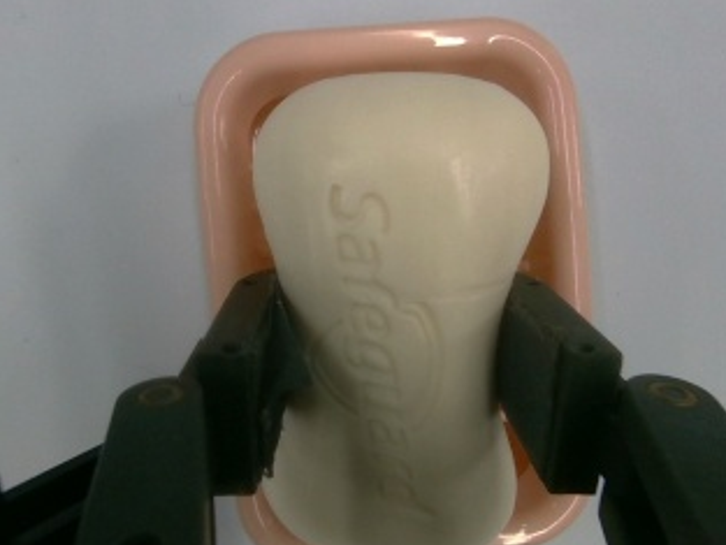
In the comparison between the pink dish near (223, 170) and the cream soap bar near (395, 332), the closer to the camera is the cream soap bar.
The picture puts the spot at pixel (335, 295) at a depth of 82 millimeters.
The distance from the camera to the spot at pixel (650, 407) is 66 millimeters.
From the look of it, the spot at pixel (697, 355) is 162 millimeters from the camera.
The estimated depth of the spot at pixel (636, 154) from the camera is 152 millimeters.
Between the spot at pixel (351, 304) and the spot at pixel (66, 22), the one that lies farther from the camera is the spot at pixel (66, 22).
From the lens, the spot at pixel (5, 149) is about 133 millimeters away.
